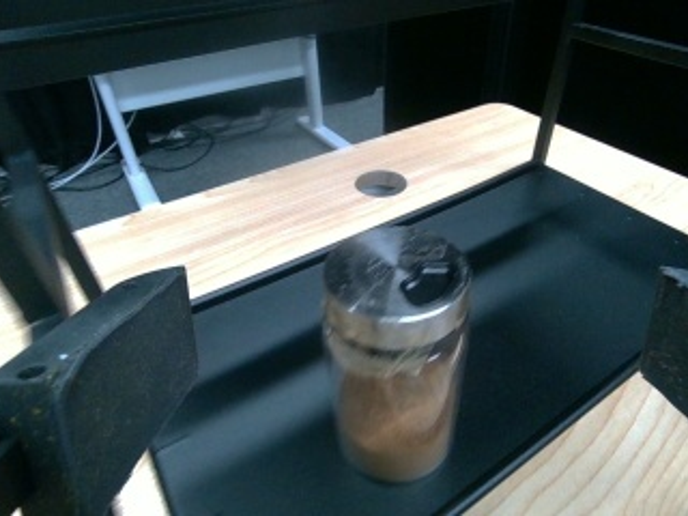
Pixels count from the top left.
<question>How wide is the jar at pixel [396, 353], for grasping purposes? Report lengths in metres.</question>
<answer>~0.05 m</answer>
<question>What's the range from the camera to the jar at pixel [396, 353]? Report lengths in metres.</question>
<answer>~0.16 m</answer>
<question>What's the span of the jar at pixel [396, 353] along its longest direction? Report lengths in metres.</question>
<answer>~0.11 m</answer>
